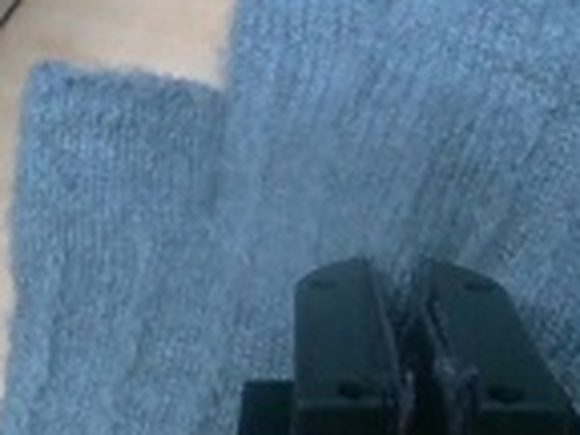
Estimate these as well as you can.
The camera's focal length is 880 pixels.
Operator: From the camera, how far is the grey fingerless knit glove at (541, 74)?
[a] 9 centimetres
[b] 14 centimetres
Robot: [b]
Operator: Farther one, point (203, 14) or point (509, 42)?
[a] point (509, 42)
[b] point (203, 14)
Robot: [b]
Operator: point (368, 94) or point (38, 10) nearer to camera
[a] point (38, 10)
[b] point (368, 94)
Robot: [b]
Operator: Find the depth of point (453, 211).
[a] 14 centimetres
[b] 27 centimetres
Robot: [a]
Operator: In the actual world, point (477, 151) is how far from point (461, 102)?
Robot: 1 centimetre.
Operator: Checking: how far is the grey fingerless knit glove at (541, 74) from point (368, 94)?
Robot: 3 centimetres.
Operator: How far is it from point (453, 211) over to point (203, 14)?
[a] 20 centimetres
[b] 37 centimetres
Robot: [a]
